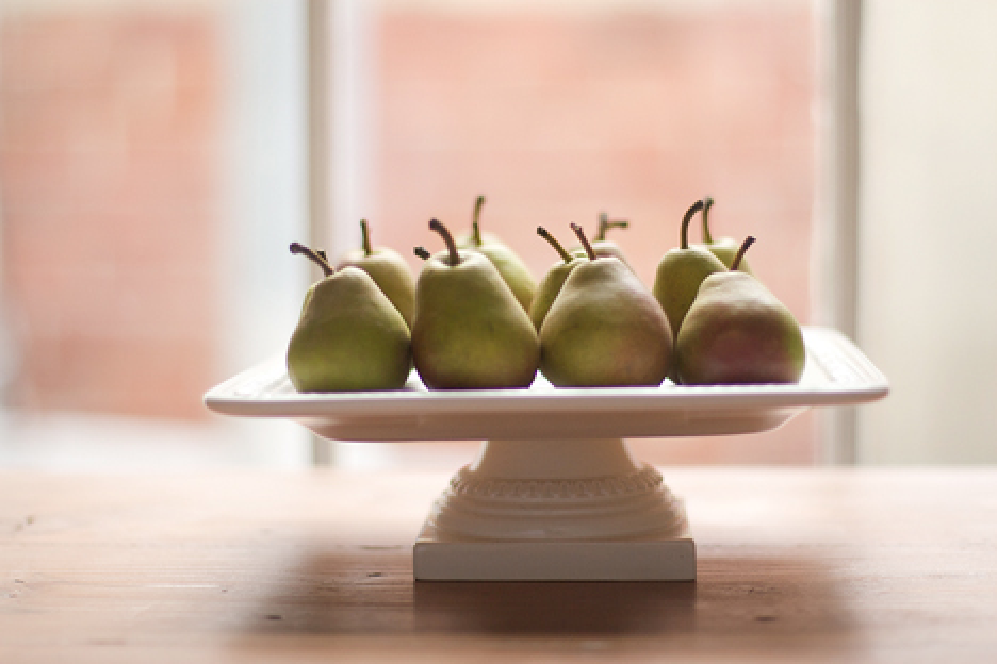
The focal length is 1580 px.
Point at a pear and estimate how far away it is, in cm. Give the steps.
Pixel: (469, 324)
Edge pixels: (431, 222), (499, 388)
Apparent size = sqrt((499 - 431)**2 + (388 - 222)**2) = 179 px
True size ~ 8.6 cm
Depth = focal length * true size / apparent size = 1580 * 8.6 / 179 = 75.9 cm
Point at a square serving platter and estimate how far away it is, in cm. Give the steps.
Pixel: (557, 403)
Edge pixels: (211, 409), (883, 390)
Apparent size = sqrt((883 - 211)**2 + (409 - 390)**2) = 672 px
True size ~ 30.5 cm
Depth = focal length * true size / apparent size = 1580 * 30.5 / 672 = 71.7 cm
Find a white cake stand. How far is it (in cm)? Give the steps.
Pixel: (557, 462)
Edge pixels: (218, 411), (883, 392)
Apparent size = sqrt((883 - 218)**2 + (411 - 392)**2) = 665 px
True size ~ 32.0 cm
Depth = focal length * true size / apparent size = 1580 * 32.0 / 665 = 76.0 cm
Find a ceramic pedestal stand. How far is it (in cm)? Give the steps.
Pixel: (557, 518)
Edge pixels: (427, 520), (684, 516)
Apparent size = sqrt((684 - 427)**2 + (520 - 516)**2) = 257 px
True size ~ 12.5 cm
Depth = focal length * true size / apparent size = 1580 * 12.5 / 257 = 76.8 cm
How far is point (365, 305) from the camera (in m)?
0.769
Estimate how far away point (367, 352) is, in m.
0.759
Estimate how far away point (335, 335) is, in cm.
75.6
